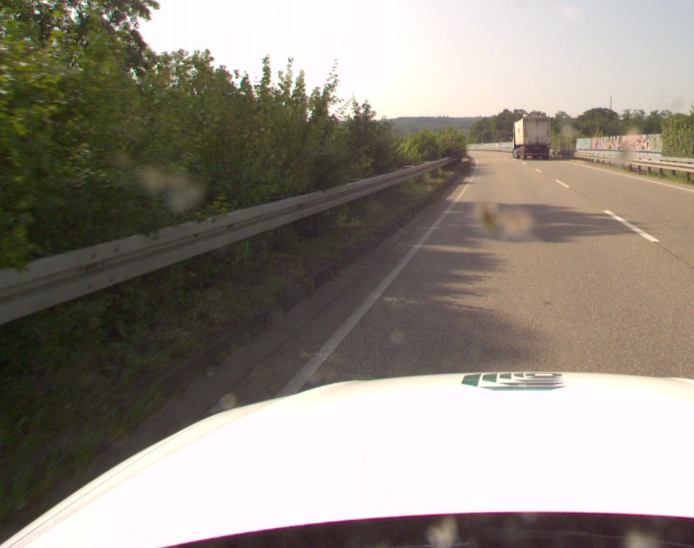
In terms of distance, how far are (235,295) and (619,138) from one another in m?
46.7

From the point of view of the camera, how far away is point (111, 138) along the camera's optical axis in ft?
16.1

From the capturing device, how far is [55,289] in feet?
14.1

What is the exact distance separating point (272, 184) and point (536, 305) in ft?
10.7

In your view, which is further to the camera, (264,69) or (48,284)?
(264,69)

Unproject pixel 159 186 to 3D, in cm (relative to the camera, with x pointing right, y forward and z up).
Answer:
(-116, 434, 58)

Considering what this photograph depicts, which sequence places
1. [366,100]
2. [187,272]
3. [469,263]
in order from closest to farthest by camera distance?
[187,272], [469,263], [366,100]

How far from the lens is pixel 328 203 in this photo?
9.34 meters

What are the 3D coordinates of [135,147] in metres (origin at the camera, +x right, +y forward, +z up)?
(-1.45, 4.79, 0.92)

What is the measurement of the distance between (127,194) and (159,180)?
192mm

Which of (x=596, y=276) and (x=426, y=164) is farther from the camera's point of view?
(x=426, y=164)

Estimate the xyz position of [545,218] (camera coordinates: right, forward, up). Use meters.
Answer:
(4.09, 12.24, 1.04)

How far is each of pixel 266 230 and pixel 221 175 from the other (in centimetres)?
79

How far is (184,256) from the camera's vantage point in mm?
5619

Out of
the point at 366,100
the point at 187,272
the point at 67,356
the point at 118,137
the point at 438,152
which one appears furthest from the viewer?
the point at 438,152

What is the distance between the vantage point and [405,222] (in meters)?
12.1

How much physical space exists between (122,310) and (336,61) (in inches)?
222

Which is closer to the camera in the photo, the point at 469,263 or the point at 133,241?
the point at 133,241

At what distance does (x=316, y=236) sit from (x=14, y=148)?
630 centimetres

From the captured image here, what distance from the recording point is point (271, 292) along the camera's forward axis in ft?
20.4

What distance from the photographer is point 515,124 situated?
62.0m

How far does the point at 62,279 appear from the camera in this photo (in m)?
4.39

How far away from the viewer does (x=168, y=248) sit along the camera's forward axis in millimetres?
5486
